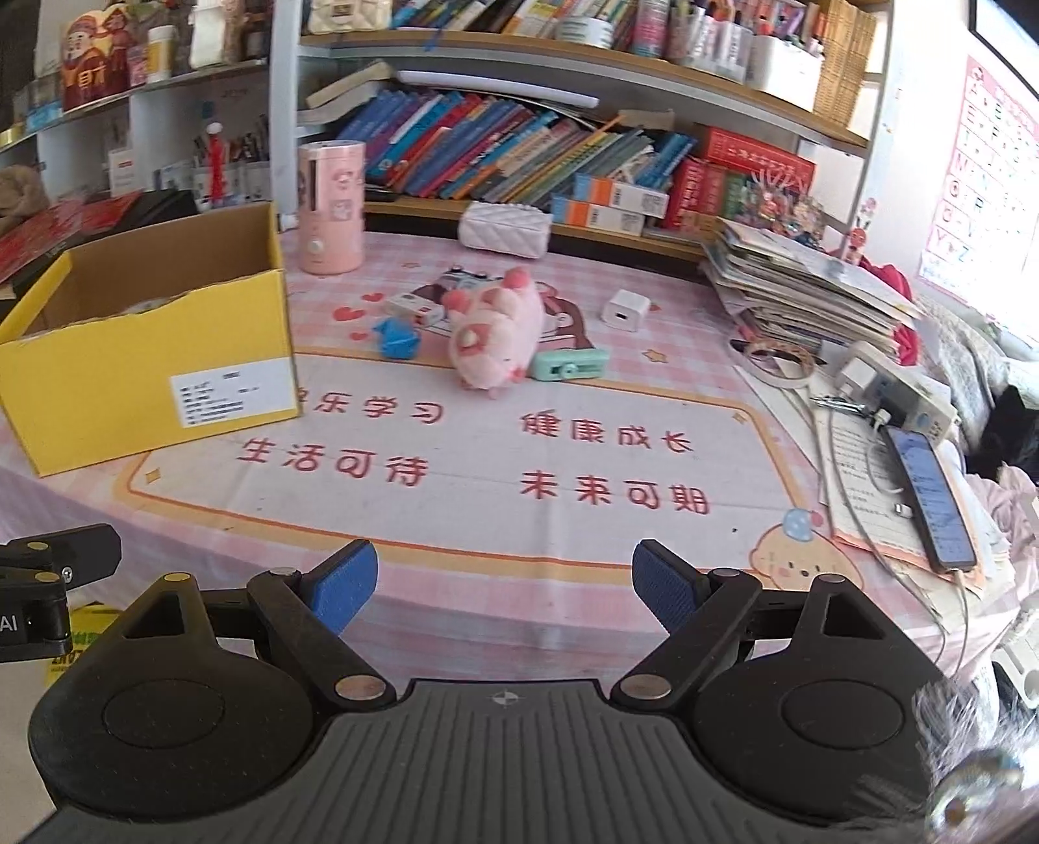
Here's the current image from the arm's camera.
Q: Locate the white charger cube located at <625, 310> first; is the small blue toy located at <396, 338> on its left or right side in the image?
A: left
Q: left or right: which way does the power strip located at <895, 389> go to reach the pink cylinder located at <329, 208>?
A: left
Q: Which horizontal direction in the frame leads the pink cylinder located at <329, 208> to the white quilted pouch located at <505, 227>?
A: right
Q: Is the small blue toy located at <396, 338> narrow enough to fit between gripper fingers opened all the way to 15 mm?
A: No
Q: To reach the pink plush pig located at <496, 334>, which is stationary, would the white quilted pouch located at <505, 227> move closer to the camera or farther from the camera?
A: closer
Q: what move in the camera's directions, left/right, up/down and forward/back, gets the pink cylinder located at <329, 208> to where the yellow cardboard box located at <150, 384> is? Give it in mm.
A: left: 36, down: 226, back: 232
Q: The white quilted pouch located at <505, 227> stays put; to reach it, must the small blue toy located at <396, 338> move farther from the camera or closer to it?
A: farther
